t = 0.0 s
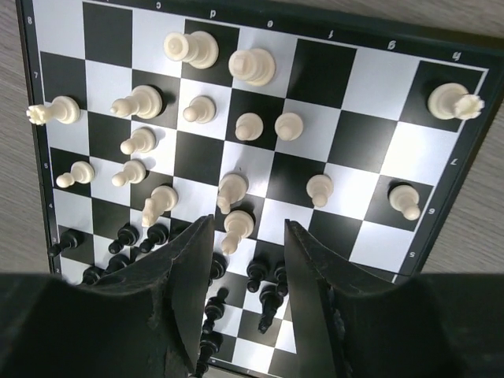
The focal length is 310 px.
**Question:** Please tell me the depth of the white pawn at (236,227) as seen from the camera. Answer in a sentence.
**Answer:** The distance between the camera and the white pawn at (236,227) comes out to 20 cm.

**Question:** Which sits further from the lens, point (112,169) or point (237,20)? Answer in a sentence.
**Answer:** When point (237,20) and point (112,169) are compared by camera distance, the farther is point (112,169).

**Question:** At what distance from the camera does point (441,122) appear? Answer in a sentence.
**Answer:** Relative to the camera, point (441,122) sits at a depth of 16 cm.

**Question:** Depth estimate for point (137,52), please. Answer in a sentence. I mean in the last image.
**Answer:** From where the picture was taken, point (137,52) is about 18 cm away.

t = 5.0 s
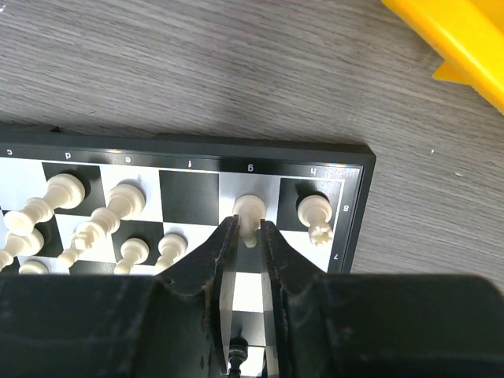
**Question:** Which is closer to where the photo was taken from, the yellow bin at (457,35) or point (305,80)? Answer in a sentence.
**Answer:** Comparing how far the yellow bin at (457,35) and point (305,80) are from the camera, the nearer is the yellow bin at (457,35).

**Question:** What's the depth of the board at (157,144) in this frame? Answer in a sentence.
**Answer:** From the lens, the board at (157,144) is about 15 cm away.

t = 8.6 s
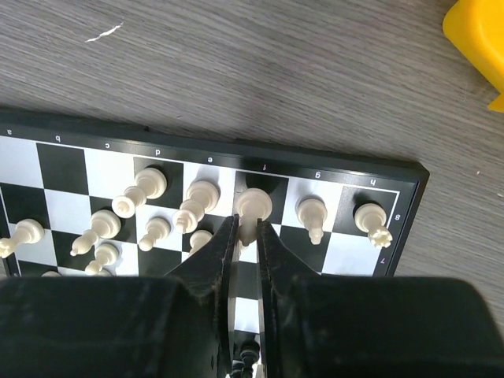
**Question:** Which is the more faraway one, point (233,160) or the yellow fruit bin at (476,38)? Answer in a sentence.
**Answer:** In this photo, of point (233,160) and the yellow fruit bin at (476,38), the more distant one is point (233,160).

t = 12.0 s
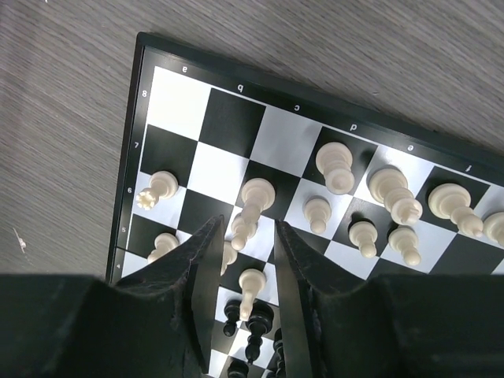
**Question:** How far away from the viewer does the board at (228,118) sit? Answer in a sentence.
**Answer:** Judging by eye, the board at (228,118) is 17 cm from the camera.

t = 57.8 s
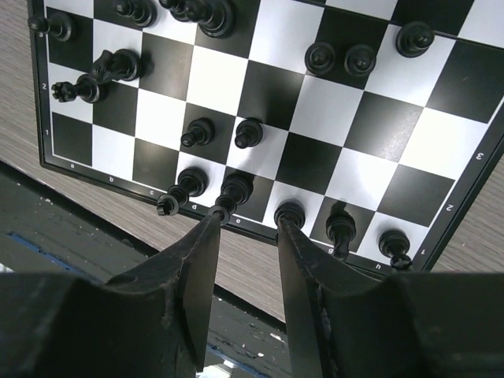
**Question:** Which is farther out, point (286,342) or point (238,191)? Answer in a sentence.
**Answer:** Looking at point (286,342) and point (238,191), the one further back is point (286,342).

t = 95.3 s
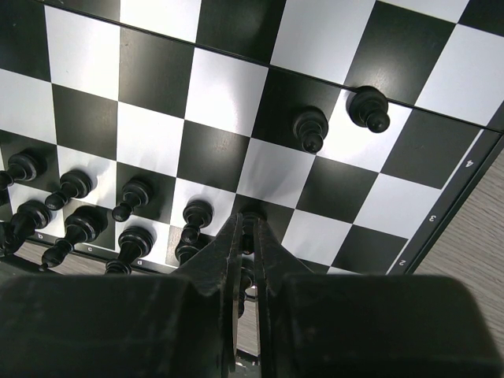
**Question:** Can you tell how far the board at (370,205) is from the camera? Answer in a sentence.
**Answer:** From the viewpoint of this photo, the board at (370,205) is 15 cm away.

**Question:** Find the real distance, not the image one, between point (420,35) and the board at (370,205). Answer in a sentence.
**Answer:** As the crow flies, point (420,35) to the board at (370,205) is 8 cm.

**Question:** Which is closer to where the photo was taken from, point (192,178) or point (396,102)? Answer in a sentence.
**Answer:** Of point (192,178) and point (396,102), the one in front from the camera's view is point (396,102).

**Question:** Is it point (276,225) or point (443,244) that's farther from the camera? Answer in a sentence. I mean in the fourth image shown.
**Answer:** Between point (443,244) and point (276,225), the one that lies farther from the camera is point (443,244).

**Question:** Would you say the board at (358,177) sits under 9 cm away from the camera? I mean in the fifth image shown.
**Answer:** No.

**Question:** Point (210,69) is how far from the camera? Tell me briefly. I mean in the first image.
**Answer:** In camera coordinates, point (210,69) has a depth of 17 cm.

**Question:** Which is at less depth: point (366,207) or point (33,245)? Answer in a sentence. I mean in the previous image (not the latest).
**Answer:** Comparing point (366,207) and point (33,245), the smaller distance from the camera belongs to point (366,207).

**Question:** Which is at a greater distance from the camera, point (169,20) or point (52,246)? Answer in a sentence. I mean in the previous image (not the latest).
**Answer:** From the camera's viewpoint, the farther of point (169,20) and point (52,246) is point (52,246).

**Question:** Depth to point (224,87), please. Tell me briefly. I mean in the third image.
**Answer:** Point (224,87) lies at roughly 18 cm from the camera.

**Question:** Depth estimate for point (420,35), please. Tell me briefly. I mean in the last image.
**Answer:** The camera is separated from point (420,35) by 12 cm.

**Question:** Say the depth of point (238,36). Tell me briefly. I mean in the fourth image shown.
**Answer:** The camera sees point (238,36) at a depth of 17 cm.

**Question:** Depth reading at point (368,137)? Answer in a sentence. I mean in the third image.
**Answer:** Judging by eye, point (368,137) is 18 cm from the camera.

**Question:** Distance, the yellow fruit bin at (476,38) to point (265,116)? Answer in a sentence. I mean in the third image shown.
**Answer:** The Euclidean distance from the yellow fruit bin at (476,38) to point (265,116) measures 10 cm.

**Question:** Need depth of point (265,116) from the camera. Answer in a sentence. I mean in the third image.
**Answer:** Seen from the camera, point (265,116) lies at a depth of 18 cm.

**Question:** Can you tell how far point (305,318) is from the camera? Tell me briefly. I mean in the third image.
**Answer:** The depth of point (305,318) is 4 cm.

